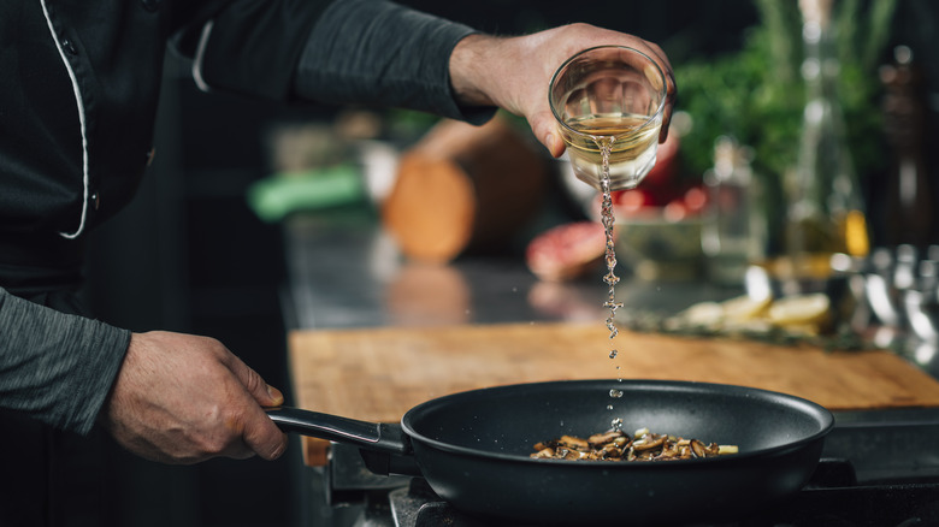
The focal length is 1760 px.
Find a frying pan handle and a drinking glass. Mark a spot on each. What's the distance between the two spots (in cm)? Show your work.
Frying pan handle: pixel (353, 432), depth ~ 105.5 cm
Drinking glass: pixel (609, 113), depth ~ 119.2 cm
Difference across the image ~ 26.1 cm
Depth difference = 119.2 - 105.5 = 13.7 cm
Straight-line distance = sqrt(difference across the image**2 + depth difference**2) = sqrt(26.1**2 + 13.7**2) = 29.5 cm
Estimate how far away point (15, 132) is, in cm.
125.1
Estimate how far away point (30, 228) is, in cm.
127.2
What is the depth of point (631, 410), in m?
1.156
